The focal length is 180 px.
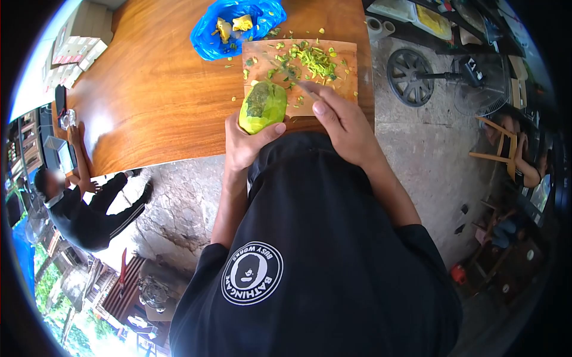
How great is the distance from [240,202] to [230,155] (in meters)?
0.102

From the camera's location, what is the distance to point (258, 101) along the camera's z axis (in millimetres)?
245

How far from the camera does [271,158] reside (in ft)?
1.412

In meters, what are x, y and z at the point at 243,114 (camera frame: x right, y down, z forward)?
(-0.063, -0.094, 0.258)

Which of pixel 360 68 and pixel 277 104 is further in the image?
pixel 360 68

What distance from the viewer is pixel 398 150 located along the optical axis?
1.422 m

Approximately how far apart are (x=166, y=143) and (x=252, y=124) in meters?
0.545

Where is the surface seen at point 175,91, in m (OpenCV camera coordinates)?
(-0.395, -0.310, 0.520)

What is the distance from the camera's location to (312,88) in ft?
0.744

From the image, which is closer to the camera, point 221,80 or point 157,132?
point 221,80

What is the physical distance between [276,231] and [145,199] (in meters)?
1.998

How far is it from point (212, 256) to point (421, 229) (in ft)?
1.380

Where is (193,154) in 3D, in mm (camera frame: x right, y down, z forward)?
(-349, -86, 629)

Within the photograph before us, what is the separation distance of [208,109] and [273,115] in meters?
0.415

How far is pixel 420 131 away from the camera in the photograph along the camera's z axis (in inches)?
51.89

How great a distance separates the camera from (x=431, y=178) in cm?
151.1

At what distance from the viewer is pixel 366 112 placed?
55.2 centimetres

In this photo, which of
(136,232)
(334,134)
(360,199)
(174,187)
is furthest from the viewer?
(136,232)

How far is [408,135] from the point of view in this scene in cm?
133.2

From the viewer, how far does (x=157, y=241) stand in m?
2.000

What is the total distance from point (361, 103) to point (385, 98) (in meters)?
0.958

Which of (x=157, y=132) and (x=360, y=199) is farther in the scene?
(x=157, y=132)

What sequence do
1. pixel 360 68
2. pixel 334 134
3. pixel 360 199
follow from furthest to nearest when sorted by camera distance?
pixel 360 68, pixel 360 199, pixel 334 134
